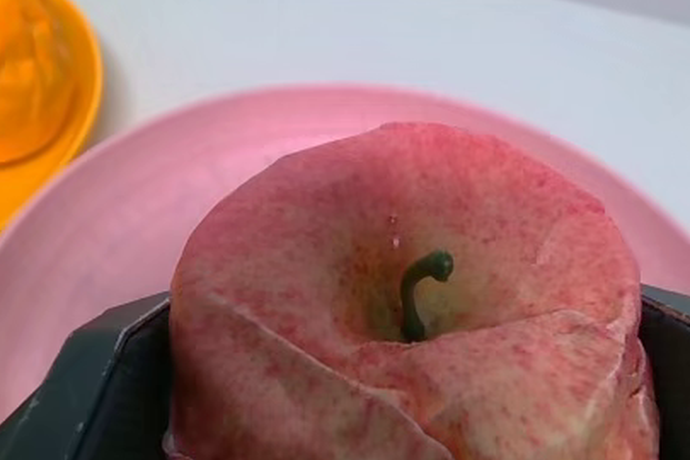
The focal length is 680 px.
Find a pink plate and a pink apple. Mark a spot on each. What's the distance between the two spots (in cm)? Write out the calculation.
Pink plate: at (128, 222), depth ≈ 19.5 cm
Pink apple: at (408, 408), depth ≈ 6.8 cm
Difference across the image ≈ 7.1 cm
Depth difference = 19.5 − 6.8 = 12.7 cm
Total distance = √(difference across the image² + depth difference²) = √(7.1² + 12.7²) = 14.5 cm
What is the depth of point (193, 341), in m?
0.08
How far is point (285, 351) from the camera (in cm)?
7.2
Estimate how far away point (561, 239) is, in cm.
8.4
